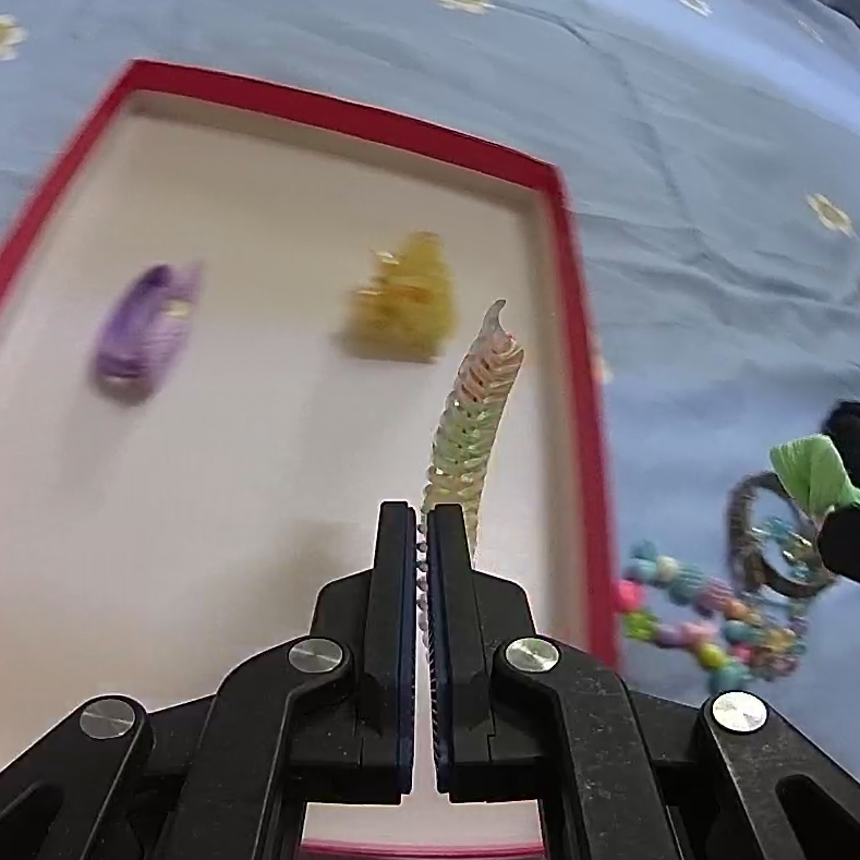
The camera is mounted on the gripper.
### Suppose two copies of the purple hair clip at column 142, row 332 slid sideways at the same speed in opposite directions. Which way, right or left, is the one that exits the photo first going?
Left

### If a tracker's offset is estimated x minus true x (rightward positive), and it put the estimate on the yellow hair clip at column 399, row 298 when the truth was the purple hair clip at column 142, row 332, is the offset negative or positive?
Positive

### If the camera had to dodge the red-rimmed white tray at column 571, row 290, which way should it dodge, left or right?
Left

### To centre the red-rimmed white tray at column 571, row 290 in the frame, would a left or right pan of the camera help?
Right

